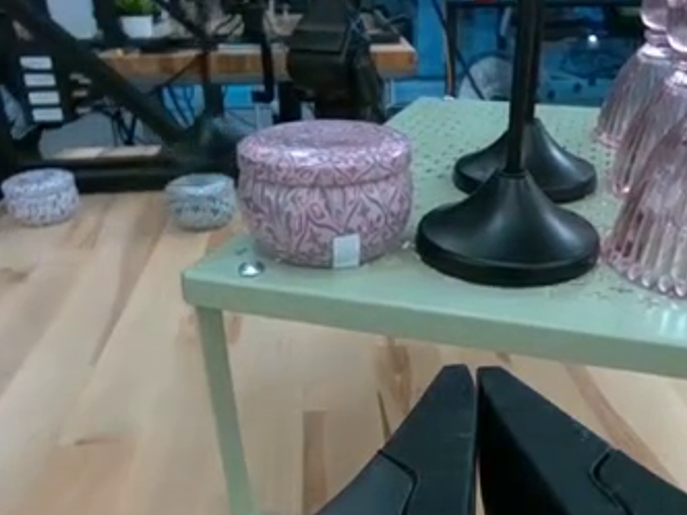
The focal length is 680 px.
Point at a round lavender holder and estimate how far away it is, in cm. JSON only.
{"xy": [323, 168], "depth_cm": 21.6}
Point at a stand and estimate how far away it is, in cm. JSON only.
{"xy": [501, 238], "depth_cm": 22.9}
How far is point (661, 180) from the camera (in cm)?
22.5
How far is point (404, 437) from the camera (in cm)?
8.0
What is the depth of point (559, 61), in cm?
470.3
